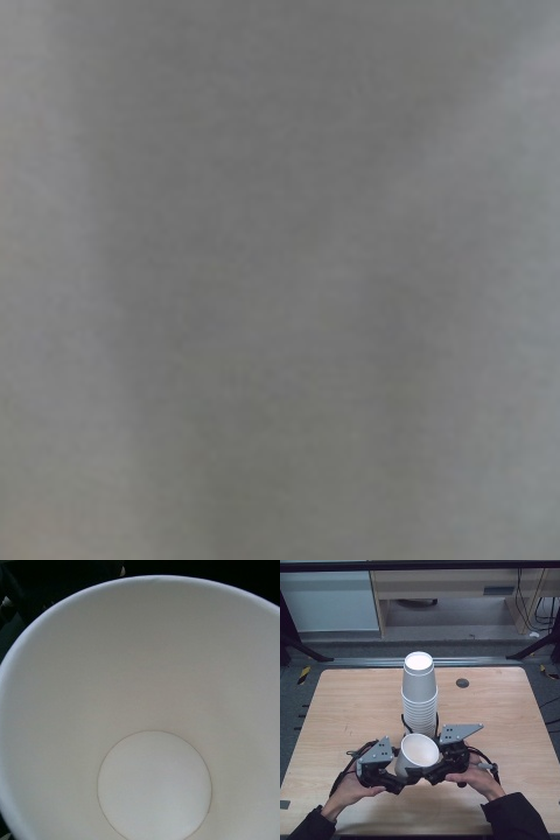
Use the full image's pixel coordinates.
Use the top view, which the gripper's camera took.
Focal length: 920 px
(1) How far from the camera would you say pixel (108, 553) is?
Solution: 6.6 cm
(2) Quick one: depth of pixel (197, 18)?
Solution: 4.2 cm
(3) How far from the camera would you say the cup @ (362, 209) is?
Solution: 4.8 cm
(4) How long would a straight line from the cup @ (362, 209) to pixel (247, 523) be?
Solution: 2.5 cm
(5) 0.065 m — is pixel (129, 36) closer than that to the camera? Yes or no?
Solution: yes
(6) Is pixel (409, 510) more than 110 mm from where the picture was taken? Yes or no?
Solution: no
